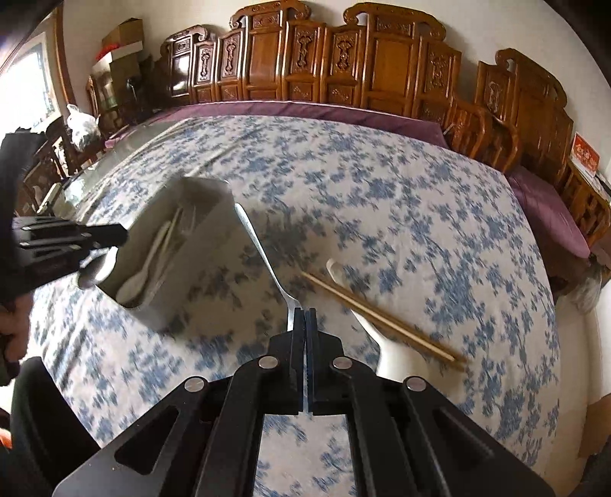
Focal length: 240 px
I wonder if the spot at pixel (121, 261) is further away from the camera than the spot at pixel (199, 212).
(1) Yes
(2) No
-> 2
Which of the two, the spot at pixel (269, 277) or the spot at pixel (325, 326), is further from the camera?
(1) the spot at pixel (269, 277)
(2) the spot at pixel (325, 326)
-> 1
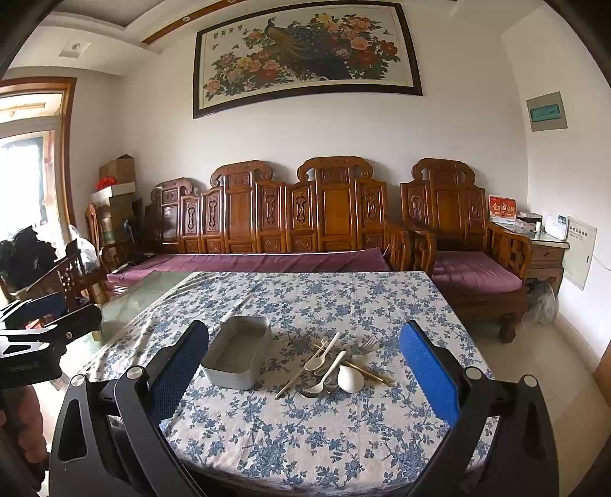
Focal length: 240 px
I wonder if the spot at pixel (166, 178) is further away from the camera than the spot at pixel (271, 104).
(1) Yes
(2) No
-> 1
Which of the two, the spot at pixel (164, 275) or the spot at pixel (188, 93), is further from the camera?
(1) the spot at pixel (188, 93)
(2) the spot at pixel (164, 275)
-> 1
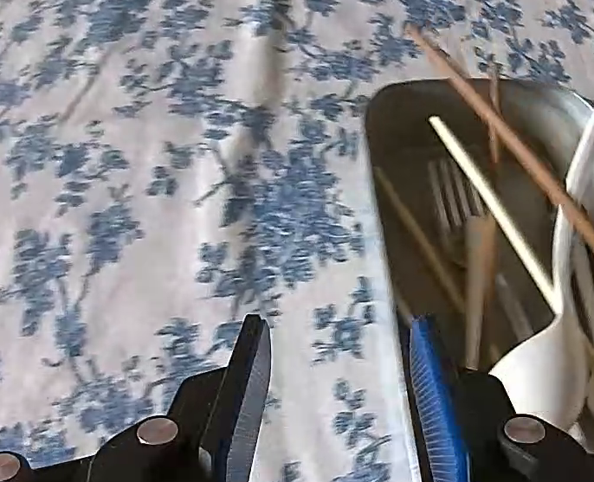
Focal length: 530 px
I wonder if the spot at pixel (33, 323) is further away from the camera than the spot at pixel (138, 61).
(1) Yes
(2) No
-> 2
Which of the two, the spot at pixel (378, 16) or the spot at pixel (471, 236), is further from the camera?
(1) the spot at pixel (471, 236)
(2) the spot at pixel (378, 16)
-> 2
